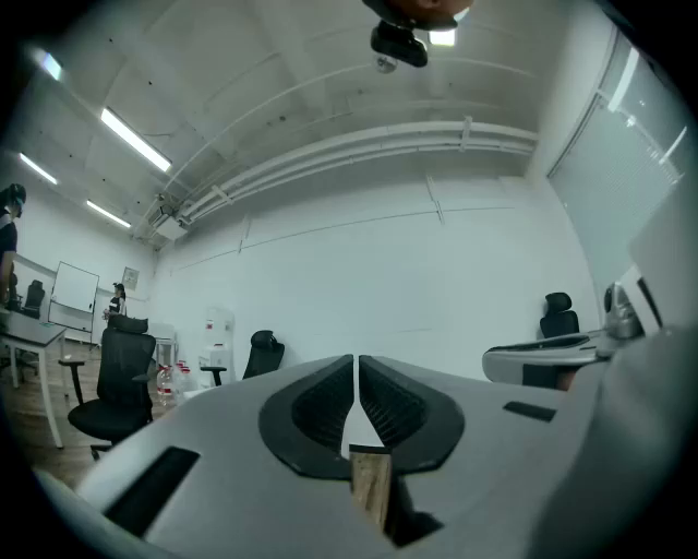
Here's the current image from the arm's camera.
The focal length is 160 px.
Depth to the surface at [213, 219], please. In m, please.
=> Roughly 2.546 m.
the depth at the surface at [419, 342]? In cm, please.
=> 119.3 cm or so.
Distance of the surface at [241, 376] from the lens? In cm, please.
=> 147.0 cm.
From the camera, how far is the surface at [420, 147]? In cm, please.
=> Approximately 132.3 cm.
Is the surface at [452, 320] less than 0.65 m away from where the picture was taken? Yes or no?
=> no
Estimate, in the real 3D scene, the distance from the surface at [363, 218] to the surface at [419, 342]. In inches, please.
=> They're about 49.8 in apart.
